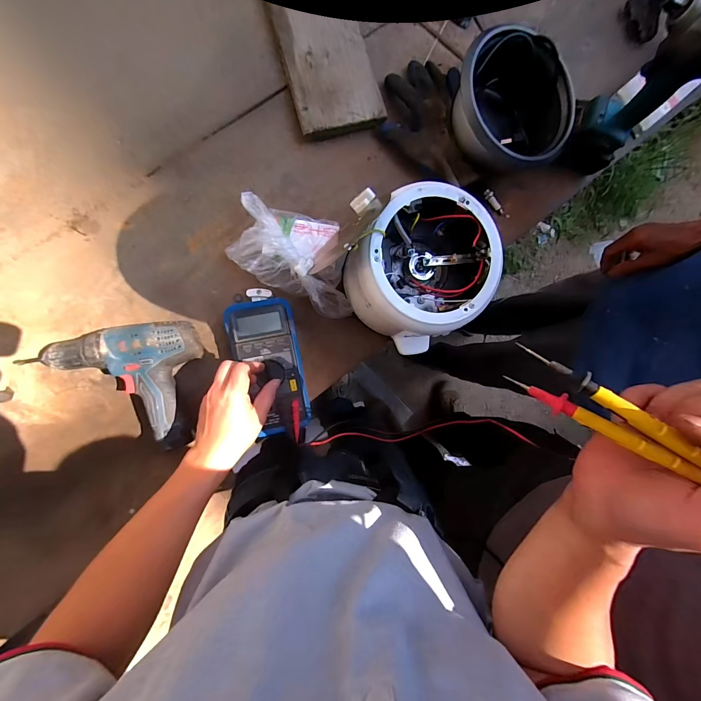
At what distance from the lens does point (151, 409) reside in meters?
0.449

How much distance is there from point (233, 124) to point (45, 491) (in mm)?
615

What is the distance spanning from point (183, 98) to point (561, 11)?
676mm

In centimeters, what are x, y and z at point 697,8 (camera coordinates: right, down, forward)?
(37.9, -37.4, 36.0)

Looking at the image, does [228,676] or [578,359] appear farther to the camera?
[578,359]

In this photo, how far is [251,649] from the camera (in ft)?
0.714

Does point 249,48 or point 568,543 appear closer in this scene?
point 568,543

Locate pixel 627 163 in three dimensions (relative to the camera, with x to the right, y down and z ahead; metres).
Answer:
(1.187, -0.800, 1.408)

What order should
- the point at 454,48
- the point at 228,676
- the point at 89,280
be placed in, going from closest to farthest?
the point at 228,676
the point at 89,280
the point at 454,48

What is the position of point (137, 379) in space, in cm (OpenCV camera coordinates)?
(-29.2, 3.9, 45.0)

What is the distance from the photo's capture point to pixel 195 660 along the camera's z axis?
208 millimetres

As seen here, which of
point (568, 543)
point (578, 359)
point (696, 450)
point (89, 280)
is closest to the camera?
point (696, 450)

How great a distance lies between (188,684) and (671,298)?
716mm

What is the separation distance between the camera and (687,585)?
13.93 inches

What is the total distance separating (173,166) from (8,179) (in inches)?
8.46

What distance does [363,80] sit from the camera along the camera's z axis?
0.507 metres

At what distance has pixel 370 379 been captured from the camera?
1.347 meters

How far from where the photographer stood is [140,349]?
43.9cm

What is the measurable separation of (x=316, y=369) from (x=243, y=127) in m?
0.386

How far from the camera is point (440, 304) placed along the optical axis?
1.482ft

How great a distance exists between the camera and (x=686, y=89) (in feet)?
1.990

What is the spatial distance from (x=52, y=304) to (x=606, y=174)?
6.402 feet

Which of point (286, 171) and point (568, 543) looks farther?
point (286, 171)
